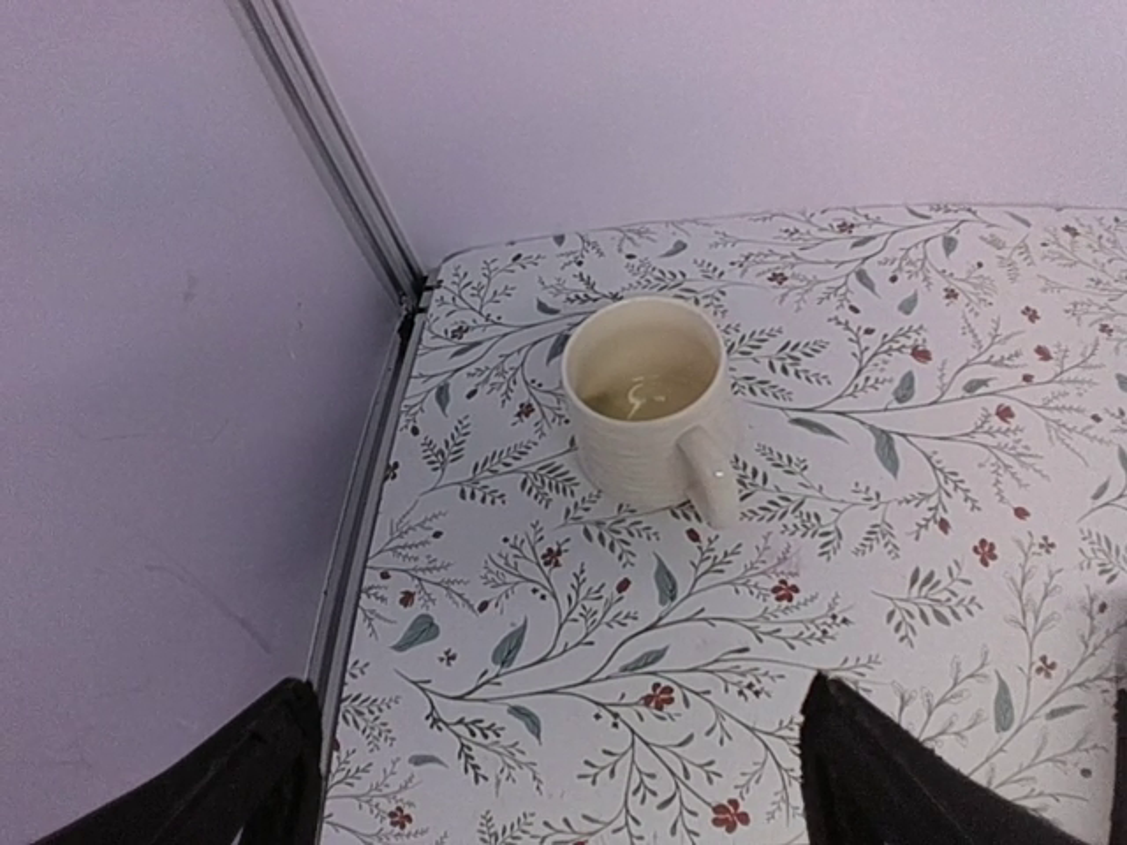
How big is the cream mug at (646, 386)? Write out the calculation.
Real span ≈ 12.3 cm
Opposite edges: (633, 297), (665, 506)
Span in pixels = √((665 − 633)² + (506 − 297)²) = 211 px
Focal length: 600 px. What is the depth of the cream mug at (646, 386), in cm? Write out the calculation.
Distance = focal length × real span / span in pixels = 600 × 12.3 / 211 = 35.0 cm
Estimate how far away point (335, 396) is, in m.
0.466
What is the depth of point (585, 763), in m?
0.280
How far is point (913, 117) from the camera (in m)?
0.389
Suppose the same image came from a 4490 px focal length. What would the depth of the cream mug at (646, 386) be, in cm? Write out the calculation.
Distance = focal length × real span / span in pixels = 4490 × 12.3 / 211 = 261.7 cm
